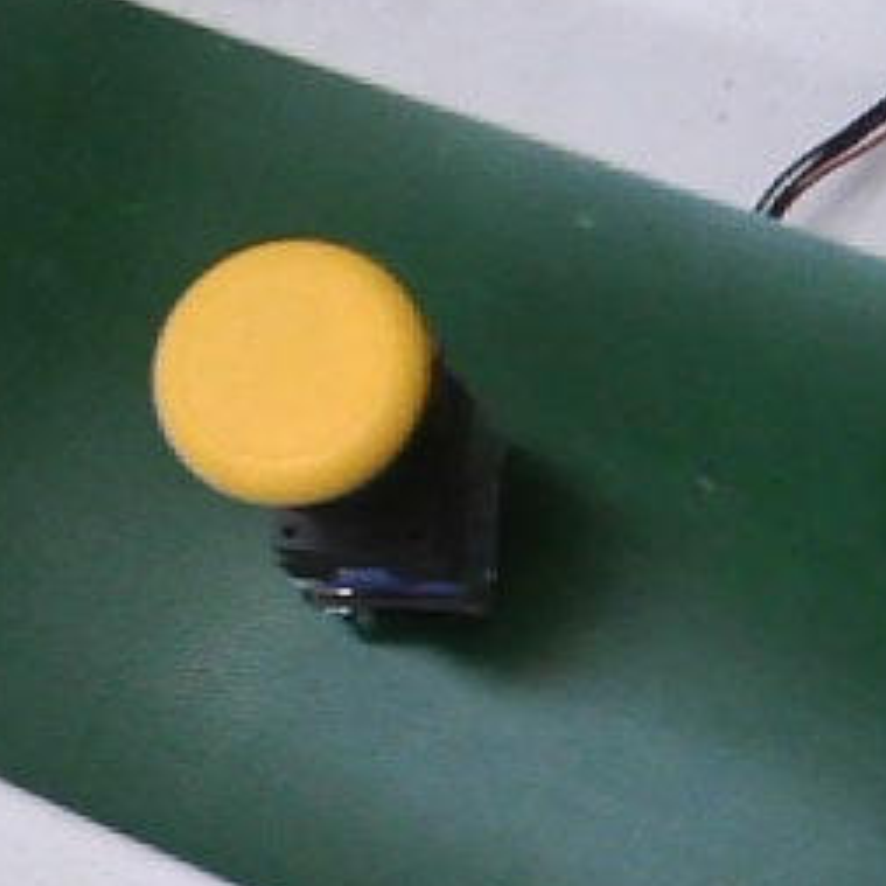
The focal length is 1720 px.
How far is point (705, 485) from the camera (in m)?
0.300
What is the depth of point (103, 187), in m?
0.329
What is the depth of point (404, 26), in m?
0.404
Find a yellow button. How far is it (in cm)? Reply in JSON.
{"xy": [295, 348], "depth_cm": 21.4}
